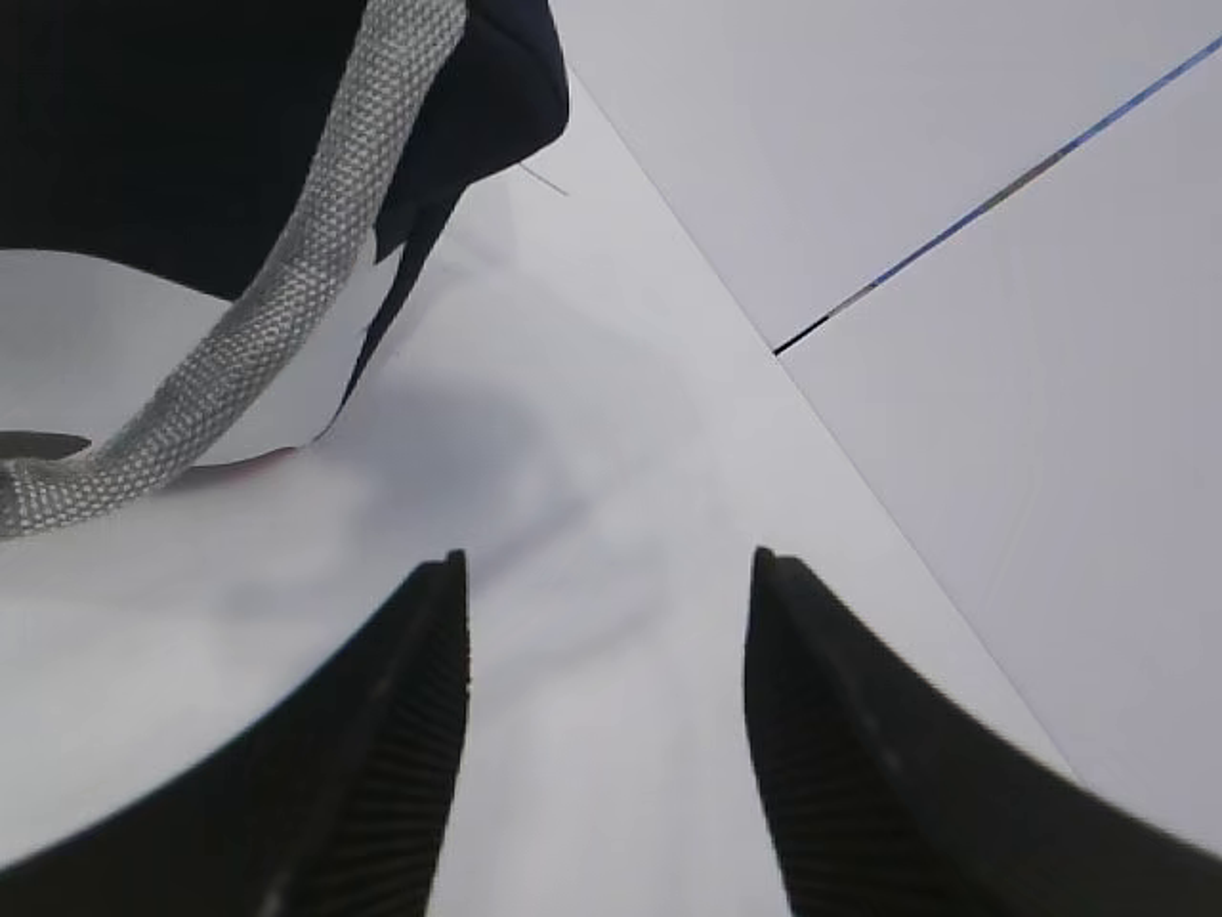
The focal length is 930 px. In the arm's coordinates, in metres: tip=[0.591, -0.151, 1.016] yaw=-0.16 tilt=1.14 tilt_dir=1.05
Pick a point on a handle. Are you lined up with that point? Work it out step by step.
Handle: at (287, 287)
Where the gripper would land if lowered vertically: (114, 865)
Gap right in the picture: about -0.032 m (as if seen from straight overhead; perspective puts the point's pixel right of the landing spot)
Gap up in the picture: about 0.083 m
Picture right, in the arm's axes = (cos(yaw), sin(yaw)) = (cos(-0.16), sin(-0.16)) = (0.987, -0.159)
Picture up, in the arm's axes = (-sin(yaw), cos(yaw)) = (0.159, 0.987)
Move = gap right * picture right + gap up * picture up = -0.032 * (0.987, -0.159) + 0.083 * (0.159, 0.987) = (-0.018, 0.087) m
Goal = tip + move = (0.591, -0.151) + (-0.018, 0.087) = (0.573, -0.064) m
Length of the move = sqrt((-0.018)^2 + 0.087^2) = 0.089 m
Lined up (within 0.02 m)? 0.089 >= 0.02, so no
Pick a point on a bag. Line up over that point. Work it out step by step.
Bag: at (191, 115)
Where the gripper would land if lowered vertically: (114, 865)
Gap right in the picture: about -0.058 m (as if seen from straight overhead; perspective puts the point's pixel right of the landing spot)
Gap up in the picture: about 0.108 m
Picture right, in the arm's axes = (cos(yaw), sin(yaw)) = (cos(-0.16), sin(-0.16)) = (0.987, -0.159)
Picture up, in the arm's axes = (-sin(yaw), cos(yaw)) = (0.159, 0.987)
Move = gap right * picture right + gap up * picture up = -0.058 * (0.987, -0.159) + 0.108 * (0.159, 0.987) = (-0.040, 0.116) m
Goal = tip + move = (0.591, -0.151) + (-0.040, 0.116) = (0.551, -0.035) m
Length of the move = sqrt((-0.040)^2 + 0.116^2) = 0.123 m
Lined up to begin with (within 0.02 m)? 0.123 >= 0.02, so no
